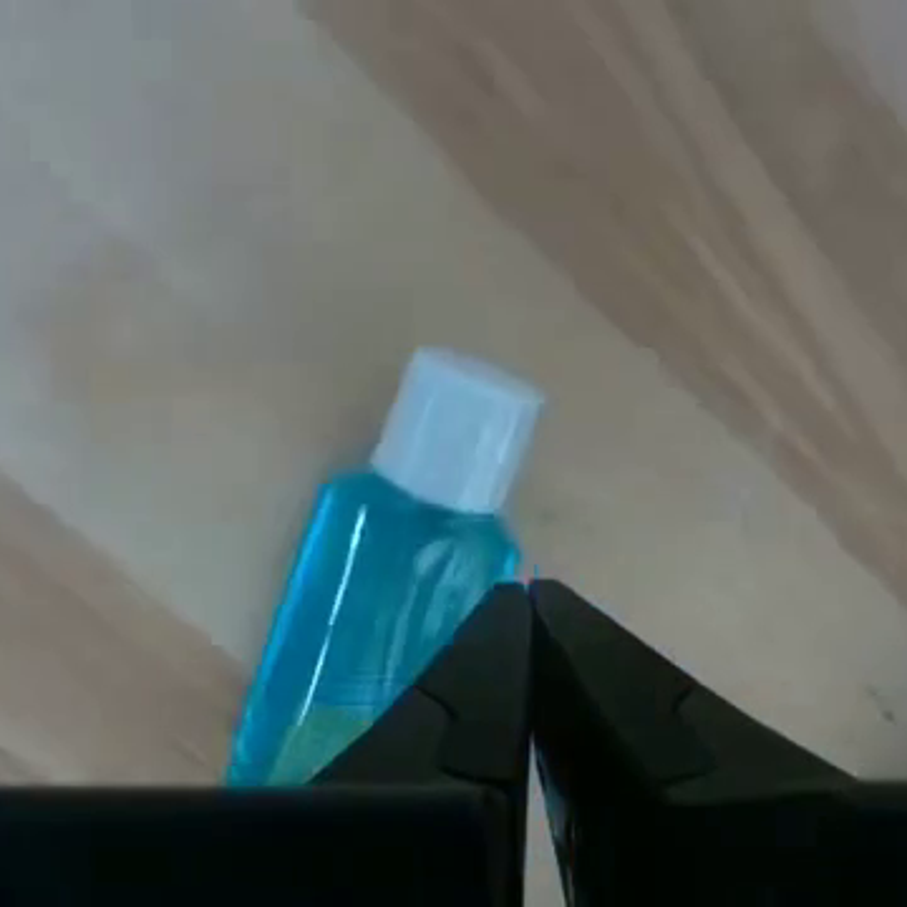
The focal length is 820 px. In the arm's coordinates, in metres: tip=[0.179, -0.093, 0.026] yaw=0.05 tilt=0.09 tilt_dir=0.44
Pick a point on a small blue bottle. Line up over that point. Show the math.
Small blue bottle: pixel (379, 593)
Going straight down, the gripper lands at: (498, 503)
Offset right in the picture ≈ -0.022 m
Offset up in the picture ≈ -0.015 m
Picture right, in the arm's axes = (cos(yaw), sin(yaw)) = (cos(0.05), sin(0.05)) = (0.999, 0.050)
Picture up, in the arm's axes = (-sin(yaw), cos(yaw)) = (-0.050, 0.999)
Move = offset right × picture right + offset up × picture up = -0.022 × (0.999, 0.050) + (-0.015) × (-0.050, 0.999) = (-0.021, -0.016) m
New position = tip + move = (0.179, -0.093) + (-0.021, -0.016) = (0.158, -0.109) m
Distance to move = √((-0.021)² + (-0.016)²) = 0.026 m
Already lined up (within 0.02 m)? 0.026 ≥ 0.02, so no
